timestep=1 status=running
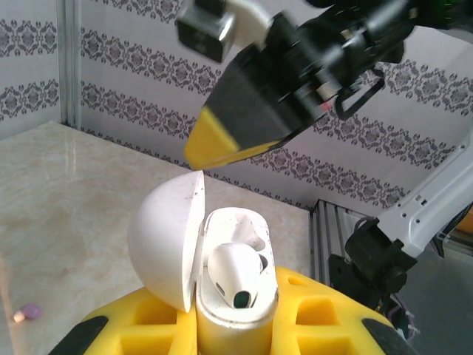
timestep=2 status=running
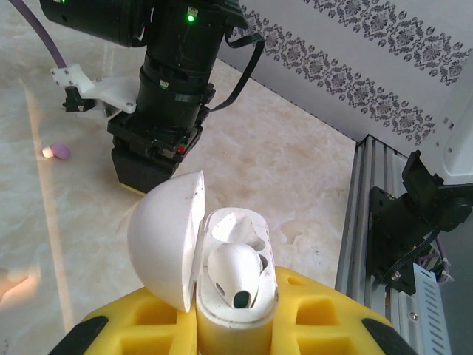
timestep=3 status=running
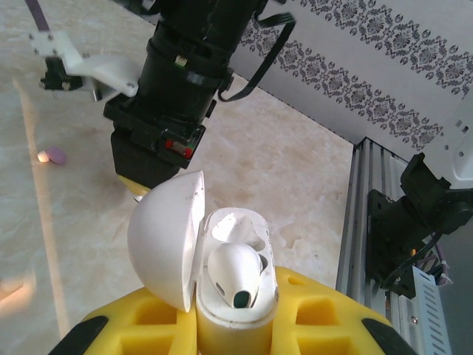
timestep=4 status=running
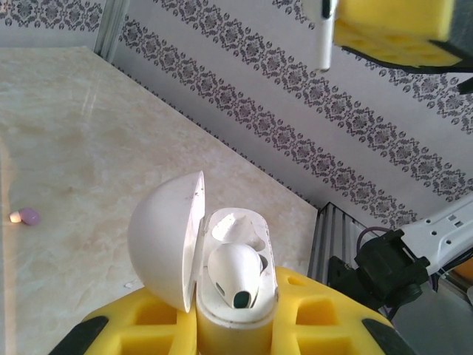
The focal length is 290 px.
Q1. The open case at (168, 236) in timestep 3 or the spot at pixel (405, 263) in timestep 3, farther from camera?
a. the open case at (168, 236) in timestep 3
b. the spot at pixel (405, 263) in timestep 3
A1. b

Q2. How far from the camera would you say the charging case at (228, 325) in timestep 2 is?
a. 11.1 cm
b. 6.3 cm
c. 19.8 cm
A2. b

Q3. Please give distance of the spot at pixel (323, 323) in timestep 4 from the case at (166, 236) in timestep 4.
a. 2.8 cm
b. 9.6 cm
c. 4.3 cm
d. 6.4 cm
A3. c

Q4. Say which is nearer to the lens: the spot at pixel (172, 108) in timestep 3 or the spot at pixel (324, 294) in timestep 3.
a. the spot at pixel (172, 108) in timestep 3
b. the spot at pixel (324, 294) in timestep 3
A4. b

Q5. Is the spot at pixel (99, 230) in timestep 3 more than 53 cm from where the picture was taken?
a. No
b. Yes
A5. a

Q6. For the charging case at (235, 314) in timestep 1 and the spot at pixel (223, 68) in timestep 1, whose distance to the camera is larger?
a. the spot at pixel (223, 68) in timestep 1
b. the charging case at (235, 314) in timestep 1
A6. a

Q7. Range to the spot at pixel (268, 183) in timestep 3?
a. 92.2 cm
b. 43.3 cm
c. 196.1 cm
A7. b

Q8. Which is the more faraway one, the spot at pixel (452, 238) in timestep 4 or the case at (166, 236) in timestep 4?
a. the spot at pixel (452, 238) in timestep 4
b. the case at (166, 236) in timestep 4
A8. a

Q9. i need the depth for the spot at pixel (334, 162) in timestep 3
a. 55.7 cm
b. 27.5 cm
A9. a

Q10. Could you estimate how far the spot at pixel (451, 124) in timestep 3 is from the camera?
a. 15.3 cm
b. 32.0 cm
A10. b

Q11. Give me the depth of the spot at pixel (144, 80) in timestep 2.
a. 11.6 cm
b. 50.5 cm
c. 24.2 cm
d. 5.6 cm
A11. c

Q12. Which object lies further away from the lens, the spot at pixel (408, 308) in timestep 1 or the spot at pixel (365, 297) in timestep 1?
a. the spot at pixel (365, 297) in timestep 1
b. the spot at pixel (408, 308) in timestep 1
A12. b

